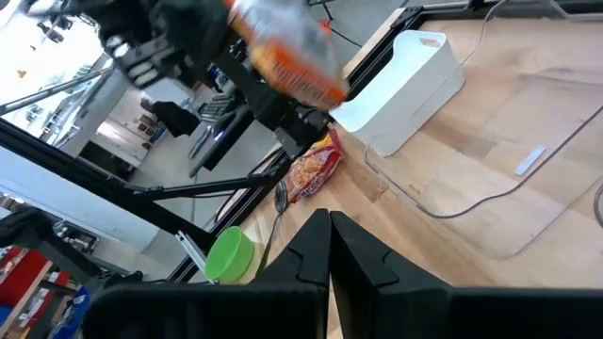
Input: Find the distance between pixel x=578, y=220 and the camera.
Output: 270 mm
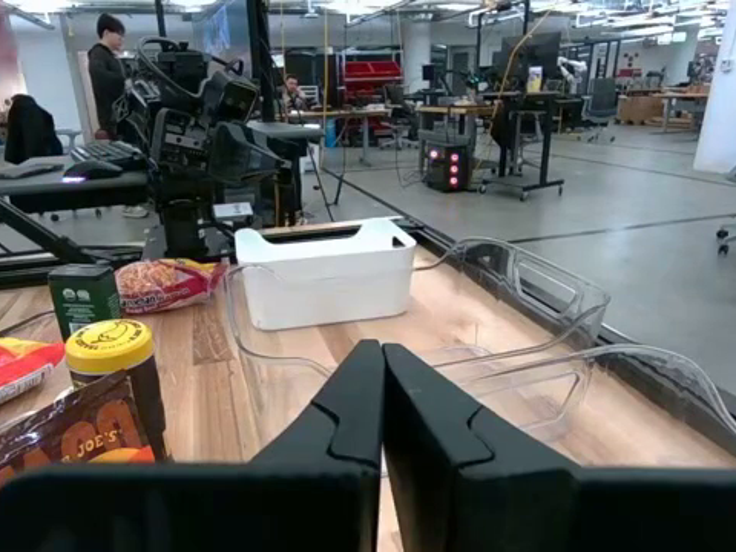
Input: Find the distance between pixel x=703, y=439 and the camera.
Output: 373 mm
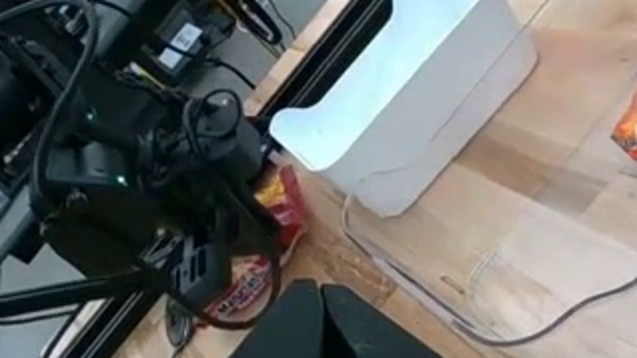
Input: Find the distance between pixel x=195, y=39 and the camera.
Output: 3874 mm
